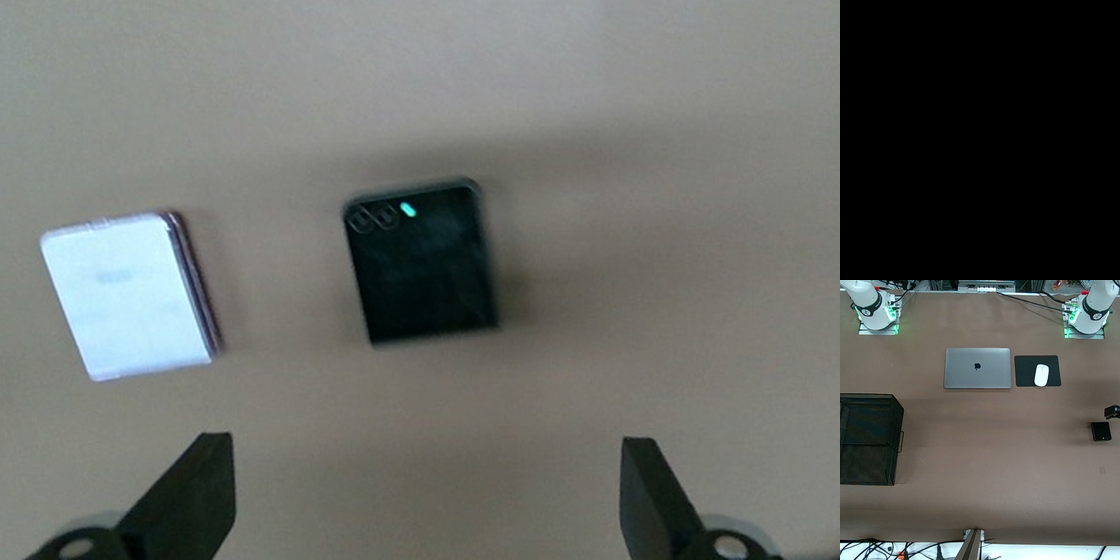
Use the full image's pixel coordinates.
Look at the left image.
### Depth reading at the pale lavender-white phone located at column 128, row 295?
35.1 centimetres

### In which direction and by how much should the end effector translate sideways to align with the pale lavender-white phone located at column 128, row 295?
17.4 centimetres to the left

